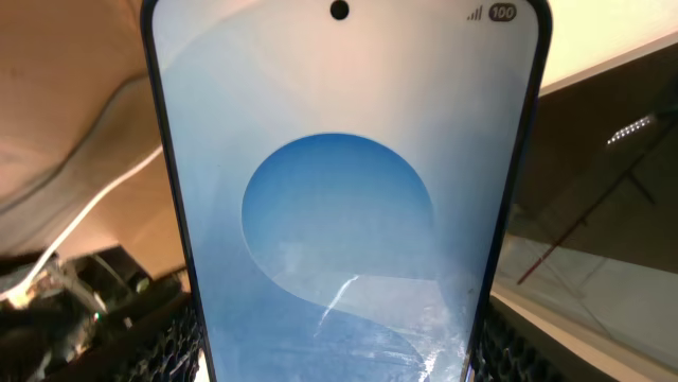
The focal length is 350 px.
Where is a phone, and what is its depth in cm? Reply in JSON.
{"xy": [344, 106], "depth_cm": 7.3}
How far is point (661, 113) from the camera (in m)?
0.476
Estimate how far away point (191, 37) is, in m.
0.068
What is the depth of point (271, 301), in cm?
9.1
